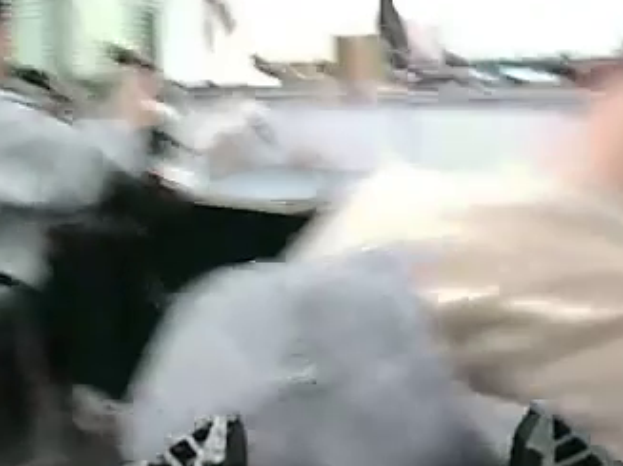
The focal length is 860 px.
1. Estimate the distance from the camera to point (54,25).
roughly 3.40 m
2. Depth estimate for point (199,10), please.
roughly 3.09 m
3. how far away is point (349,54) from the camera in this shot
roughly 2.49 m
4. For this image, determine the depth of point (521,113).
roughly 2.20 m
5. I want to know how far point (218,65) is from point (54,25).
roughly 0.75 m
6. Say which is nearer to the lens: point (340,139) or point (479,267).
point (479,267)
